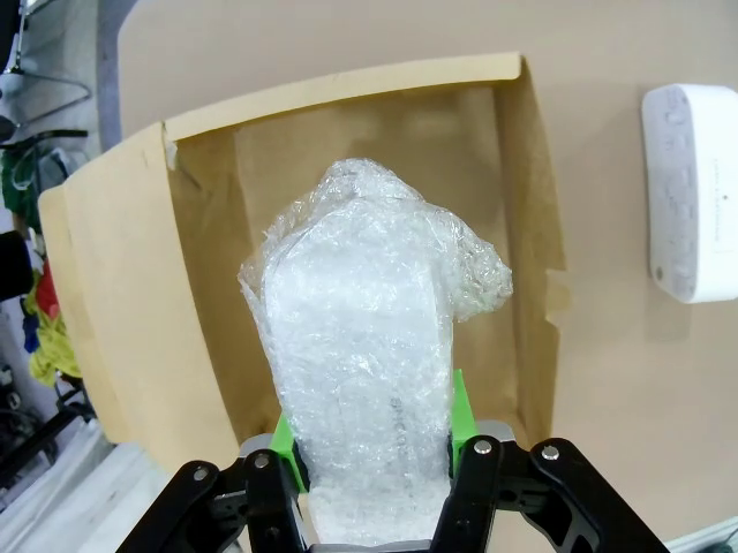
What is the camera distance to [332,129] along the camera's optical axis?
26.2 cm

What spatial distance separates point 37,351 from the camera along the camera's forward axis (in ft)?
3.81

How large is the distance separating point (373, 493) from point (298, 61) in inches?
10.25

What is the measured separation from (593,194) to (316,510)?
25.3 centimetres

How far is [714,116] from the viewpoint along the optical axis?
16.5 centimetres

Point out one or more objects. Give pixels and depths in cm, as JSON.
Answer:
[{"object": "box floor", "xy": [273, 182], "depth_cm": 27.7}]

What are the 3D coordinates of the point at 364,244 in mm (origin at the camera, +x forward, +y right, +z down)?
(112, -2, -10)

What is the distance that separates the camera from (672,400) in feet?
0.94

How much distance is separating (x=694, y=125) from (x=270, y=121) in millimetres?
265

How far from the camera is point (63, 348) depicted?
3.689 ft

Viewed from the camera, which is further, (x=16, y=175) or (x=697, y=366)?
(x=16, y=175)

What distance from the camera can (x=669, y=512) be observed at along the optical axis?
320mm

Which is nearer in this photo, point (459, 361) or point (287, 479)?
point (287, 479)

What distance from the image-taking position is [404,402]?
4.59 inches

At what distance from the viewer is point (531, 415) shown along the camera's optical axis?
0.829 feet

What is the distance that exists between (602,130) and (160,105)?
1.053 feet

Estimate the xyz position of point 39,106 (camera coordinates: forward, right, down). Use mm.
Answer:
(1187, -1331, -709)

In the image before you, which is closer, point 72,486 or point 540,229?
point 540,229
